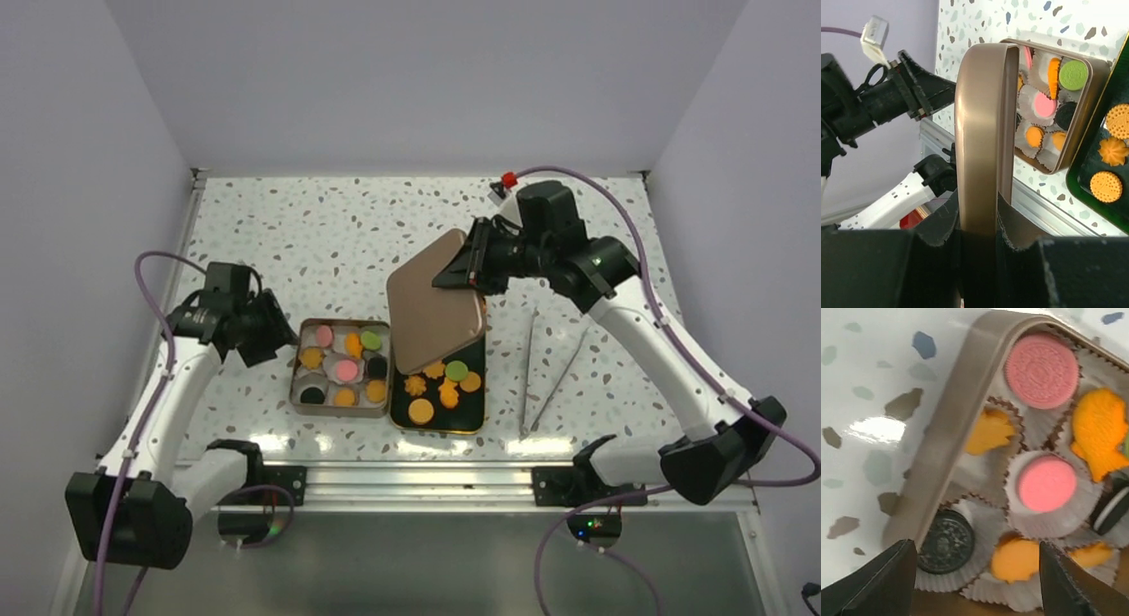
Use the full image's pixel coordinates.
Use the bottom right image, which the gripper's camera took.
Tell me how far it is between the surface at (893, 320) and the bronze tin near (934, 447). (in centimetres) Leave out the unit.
7.2
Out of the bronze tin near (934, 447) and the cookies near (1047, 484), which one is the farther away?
cookies
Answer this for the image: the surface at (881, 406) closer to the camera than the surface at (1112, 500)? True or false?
True.
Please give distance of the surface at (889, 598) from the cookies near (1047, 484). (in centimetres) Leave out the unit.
18.5
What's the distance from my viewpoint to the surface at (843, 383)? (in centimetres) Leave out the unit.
22.1
